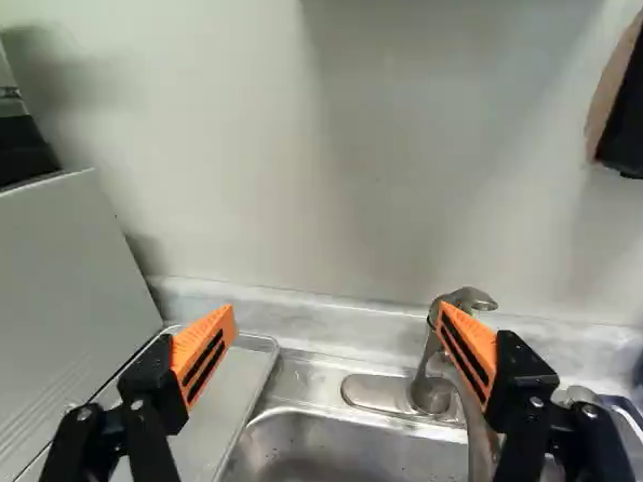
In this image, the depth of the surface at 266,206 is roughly 41.1 cm.
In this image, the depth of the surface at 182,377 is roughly 12.0 cm.
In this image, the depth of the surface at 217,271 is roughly 49.6 cm.
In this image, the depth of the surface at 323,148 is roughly 35.1 cm.
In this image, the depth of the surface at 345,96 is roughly 31.8 cm.
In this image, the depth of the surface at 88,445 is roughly 9.1 cm.
